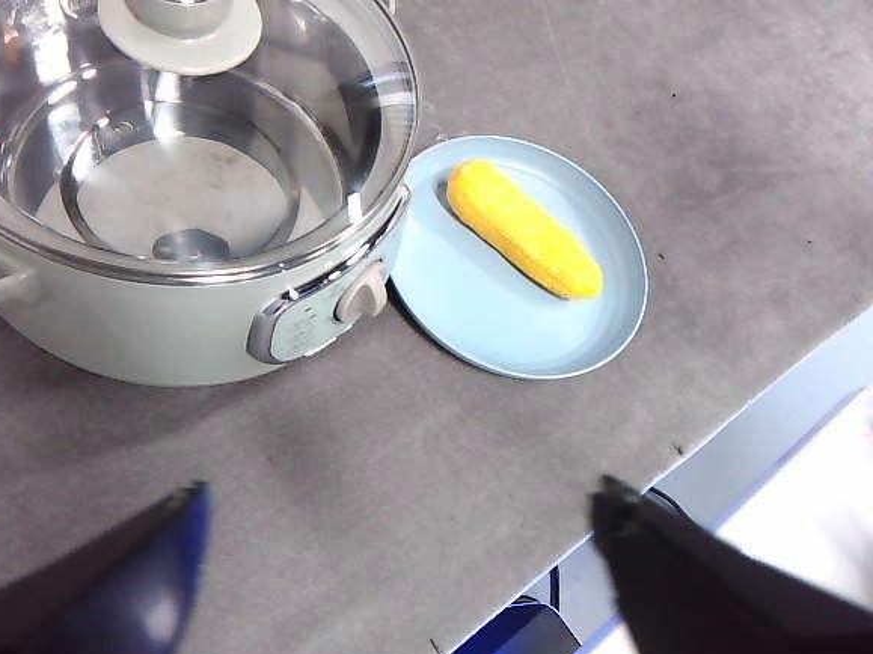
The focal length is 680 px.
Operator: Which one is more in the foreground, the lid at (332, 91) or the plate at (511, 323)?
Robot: The lid.
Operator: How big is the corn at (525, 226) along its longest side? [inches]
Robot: 5.5 in.
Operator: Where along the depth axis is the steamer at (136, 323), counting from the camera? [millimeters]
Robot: 319 mm.
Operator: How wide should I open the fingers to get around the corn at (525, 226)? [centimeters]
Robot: 4.6 cm.
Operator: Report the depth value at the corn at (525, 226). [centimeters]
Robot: 48.3 cm.
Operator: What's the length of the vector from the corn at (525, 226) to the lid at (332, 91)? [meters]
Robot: 0.162 m.
